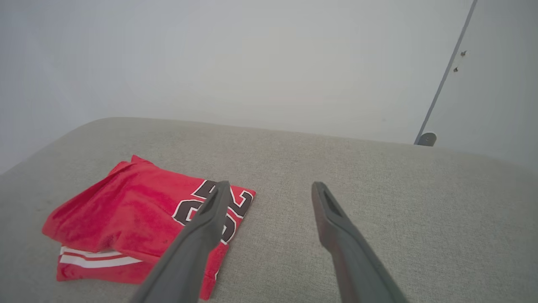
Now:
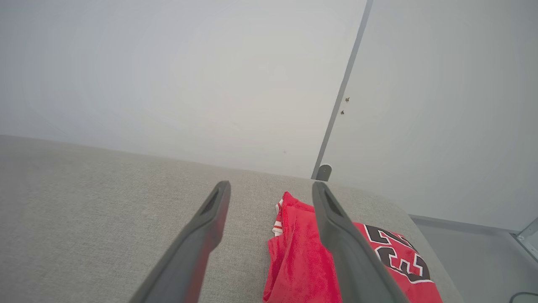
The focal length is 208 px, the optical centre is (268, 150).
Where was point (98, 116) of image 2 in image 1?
[208, 98]
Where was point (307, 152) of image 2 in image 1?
[409, 119]
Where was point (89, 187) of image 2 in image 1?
[225, 152]
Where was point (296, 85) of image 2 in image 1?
[400, 44]
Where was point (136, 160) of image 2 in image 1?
[251, 131]
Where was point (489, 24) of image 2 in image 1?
out of view
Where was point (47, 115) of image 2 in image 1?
[169, 101]
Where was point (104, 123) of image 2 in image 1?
[212, 104]
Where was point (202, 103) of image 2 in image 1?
[297, 76]
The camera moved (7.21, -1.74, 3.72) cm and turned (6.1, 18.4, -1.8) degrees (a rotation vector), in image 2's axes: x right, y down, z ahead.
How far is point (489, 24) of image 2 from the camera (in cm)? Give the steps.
Same point in image 1: out of view, so can't triangulate
Estimated depth ≈ 44.5 cm
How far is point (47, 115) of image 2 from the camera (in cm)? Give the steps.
Same point in image 1: (169, 101)
Lens distortion: too large to triangulate
Estimated depth ≈ 57.7 cm
